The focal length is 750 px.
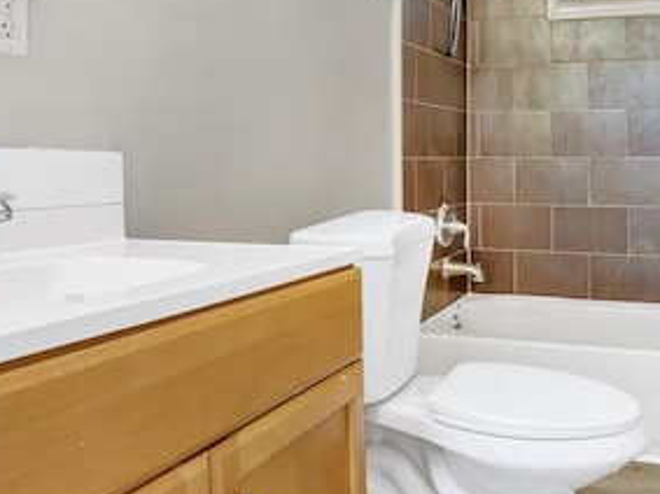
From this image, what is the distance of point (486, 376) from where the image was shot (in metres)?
1.83

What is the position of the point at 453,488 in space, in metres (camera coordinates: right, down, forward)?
(0.29, 0.55, 1.75)

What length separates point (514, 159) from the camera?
315 centimetres

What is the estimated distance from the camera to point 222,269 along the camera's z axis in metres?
1.01

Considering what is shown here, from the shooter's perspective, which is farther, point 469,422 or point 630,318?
point 630,318

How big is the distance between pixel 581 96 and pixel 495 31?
48 cm

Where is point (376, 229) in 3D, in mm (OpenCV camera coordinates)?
(109, -41, 1668)

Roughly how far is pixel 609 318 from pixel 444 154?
95cm

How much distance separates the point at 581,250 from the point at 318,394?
90.1 inches

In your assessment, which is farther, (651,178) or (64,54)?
(651,178)

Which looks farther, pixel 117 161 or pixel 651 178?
pixel 651 178

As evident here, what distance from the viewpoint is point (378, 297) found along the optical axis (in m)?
1.63

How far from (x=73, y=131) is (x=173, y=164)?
9.8 inches

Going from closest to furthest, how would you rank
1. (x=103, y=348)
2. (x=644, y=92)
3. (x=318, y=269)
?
(x=103, y=348) → (x=318, y=269) → (x=644, y=92)

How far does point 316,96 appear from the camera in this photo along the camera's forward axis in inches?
79.3

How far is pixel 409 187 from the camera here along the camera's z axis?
2.58 meters

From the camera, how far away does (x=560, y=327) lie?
3.04 metres

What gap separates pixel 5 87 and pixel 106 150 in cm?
21

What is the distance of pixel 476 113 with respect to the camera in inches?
126

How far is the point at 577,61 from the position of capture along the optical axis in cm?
298

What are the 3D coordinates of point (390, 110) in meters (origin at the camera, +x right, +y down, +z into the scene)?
(0.21, -0.46, 2.46)

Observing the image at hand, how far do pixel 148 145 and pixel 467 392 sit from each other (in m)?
0.87

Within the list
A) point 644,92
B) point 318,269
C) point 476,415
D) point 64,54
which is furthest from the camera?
point 644,92
